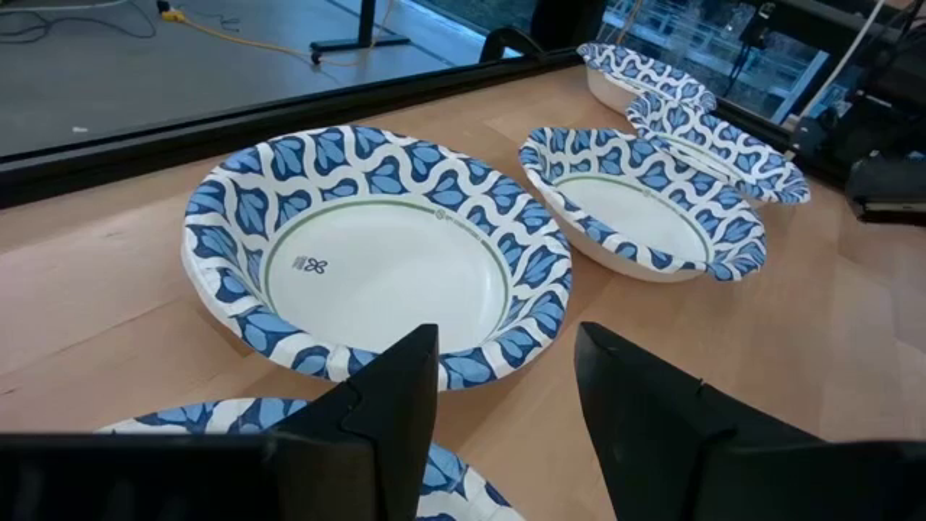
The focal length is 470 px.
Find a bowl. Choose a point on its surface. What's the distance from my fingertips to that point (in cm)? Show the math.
Where the fingertips would meet: pixel (510, 346), depth ≈ 11.0 cm
Bowl: pixel (660, 222), depth ≈ 39.1 cm
Forward = object depth - fingertip depth = 39.1 - 11.0 = 28.1 cm
Right of the fingertips ≈ 15.2 cm
Down from the fingertips ≈ -5.4 cm
Total distance = √(forward² + right² + down²) = √(28.1² + 15.2² + (-5.4)²) = 32.4 cm
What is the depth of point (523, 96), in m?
0.560
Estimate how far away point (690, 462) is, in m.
0.060
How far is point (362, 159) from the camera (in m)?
0.294
